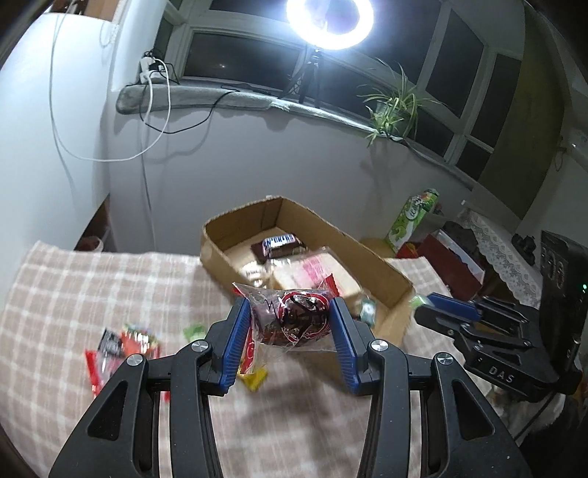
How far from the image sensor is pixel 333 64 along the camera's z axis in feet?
3.376

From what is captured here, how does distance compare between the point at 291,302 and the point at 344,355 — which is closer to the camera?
the point at 344,355

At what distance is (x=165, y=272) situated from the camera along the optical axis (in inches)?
10.10

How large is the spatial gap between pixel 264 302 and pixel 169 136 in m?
0.585

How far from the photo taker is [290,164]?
2.104ft

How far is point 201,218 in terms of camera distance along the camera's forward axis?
68.5cm

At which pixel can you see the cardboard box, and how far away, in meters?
(217, 253), 0.231 meters

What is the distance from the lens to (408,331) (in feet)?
0.958

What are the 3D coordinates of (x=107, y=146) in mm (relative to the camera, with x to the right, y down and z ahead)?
(-517, -276, 436)

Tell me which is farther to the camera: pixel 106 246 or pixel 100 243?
pixel 106 246

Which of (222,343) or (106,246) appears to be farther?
(106,246)

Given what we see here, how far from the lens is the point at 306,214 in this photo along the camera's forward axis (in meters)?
0.353

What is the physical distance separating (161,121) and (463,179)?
1.253 meters

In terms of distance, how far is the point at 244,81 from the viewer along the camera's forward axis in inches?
40.72

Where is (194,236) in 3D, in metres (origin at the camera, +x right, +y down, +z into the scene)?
(-0.325, -0.025, 0.719)

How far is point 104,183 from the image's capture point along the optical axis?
0.473 m

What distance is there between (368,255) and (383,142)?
52.6cm

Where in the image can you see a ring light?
(328,22)

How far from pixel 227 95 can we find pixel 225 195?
29.8 cm
